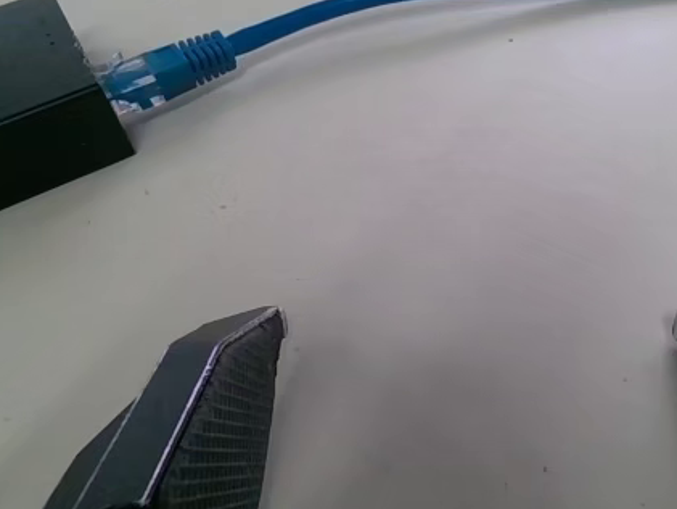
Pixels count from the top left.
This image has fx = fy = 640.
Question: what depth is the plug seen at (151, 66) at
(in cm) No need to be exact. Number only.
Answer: 16

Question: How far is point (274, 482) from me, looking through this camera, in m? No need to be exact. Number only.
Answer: 0.09

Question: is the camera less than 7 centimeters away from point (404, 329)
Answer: nope

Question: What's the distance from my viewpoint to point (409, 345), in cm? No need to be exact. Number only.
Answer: 11

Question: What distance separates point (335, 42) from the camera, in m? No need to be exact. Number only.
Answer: 0.17

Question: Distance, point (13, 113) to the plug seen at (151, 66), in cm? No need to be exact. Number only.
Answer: 3

